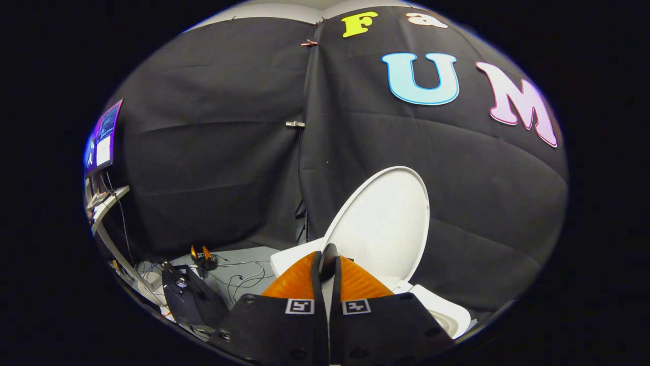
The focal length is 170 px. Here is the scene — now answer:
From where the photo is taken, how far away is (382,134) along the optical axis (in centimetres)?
64.6

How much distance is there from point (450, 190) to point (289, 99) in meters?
0.923

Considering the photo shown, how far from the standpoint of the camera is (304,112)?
34.64 inches

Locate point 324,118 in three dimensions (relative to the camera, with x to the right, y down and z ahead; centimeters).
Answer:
(-2.7, -47.0, 87.7)

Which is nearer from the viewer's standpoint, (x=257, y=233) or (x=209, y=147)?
(x=209, y=147)

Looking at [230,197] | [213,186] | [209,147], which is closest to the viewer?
[209,147]

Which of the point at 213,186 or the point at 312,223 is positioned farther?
the point at 312,223

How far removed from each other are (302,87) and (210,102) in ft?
1.748

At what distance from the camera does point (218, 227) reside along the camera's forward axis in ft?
2.764

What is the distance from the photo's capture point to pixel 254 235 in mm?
1067

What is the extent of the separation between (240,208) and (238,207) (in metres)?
0.013

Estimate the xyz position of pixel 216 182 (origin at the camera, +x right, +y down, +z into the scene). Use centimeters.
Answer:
(-58.1, -4.1, 72.1)

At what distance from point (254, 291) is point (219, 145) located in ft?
3.141

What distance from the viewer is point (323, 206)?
1072 mm

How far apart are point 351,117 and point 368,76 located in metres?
0.269

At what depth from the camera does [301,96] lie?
2.688 feet

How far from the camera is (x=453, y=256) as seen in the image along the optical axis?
1.532ft

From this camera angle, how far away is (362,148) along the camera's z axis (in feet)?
2.443

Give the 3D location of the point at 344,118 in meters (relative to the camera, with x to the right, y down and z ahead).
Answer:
(0.080, -0.421, 0.782)

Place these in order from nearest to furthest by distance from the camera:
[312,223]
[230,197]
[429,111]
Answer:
[429,111]
[230,197]
[312,223]

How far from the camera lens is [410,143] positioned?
0.563 metres

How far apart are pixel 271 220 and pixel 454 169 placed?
1079 mm

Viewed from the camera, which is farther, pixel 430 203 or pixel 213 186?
pixel 213 186
